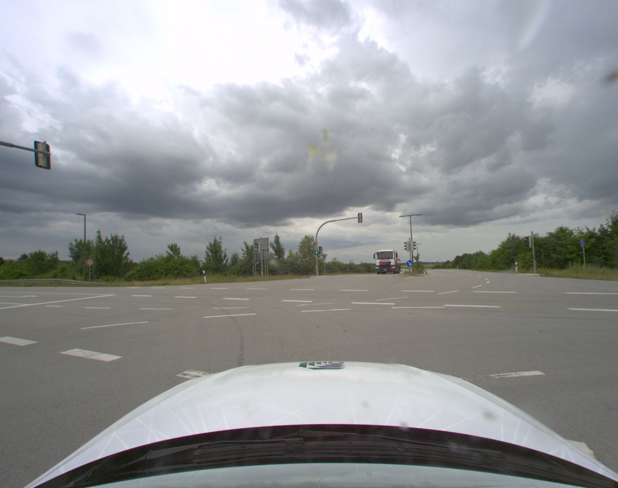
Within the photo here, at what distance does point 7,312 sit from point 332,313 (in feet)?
41.6

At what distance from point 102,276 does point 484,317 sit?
4053 centimetres

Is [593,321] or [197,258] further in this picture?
[197,258]

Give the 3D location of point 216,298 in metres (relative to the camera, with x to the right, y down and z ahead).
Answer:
(-4.13, 2.43, 12.41)

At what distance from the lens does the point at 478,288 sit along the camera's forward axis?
12190 mm

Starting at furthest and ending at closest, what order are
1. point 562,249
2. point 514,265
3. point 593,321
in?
point 514,265 → point 562,249 → point 593,321

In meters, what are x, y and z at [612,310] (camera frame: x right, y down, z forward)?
(7.53, 1.62, 6.51)

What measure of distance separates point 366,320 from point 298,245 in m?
30.9

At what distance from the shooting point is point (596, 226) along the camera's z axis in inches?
977

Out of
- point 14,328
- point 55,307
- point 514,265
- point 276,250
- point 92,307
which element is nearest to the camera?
point 14,328

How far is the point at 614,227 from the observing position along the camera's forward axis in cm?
2333

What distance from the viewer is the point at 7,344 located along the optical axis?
5894 mm

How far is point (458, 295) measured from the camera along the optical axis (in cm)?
1010

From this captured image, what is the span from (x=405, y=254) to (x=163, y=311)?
2034 centimetres

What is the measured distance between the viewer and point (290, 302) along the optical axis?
394 inches

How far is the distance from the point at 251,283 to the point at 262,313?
524 inches

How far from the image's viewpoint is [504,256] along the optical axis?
3399 centimetres

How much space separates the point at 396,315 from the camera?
709 cm

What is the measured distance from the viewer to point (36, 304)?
13298 mm

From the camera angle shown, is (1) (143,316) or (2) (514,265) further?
(2) (514,265)

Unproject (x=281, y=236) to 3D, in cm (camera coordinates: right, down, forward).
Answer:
(-366, -96, 3716)

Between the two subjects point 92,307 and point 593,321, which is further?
point 92,307

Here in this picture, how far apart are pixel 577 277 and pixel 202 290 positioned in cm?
2261
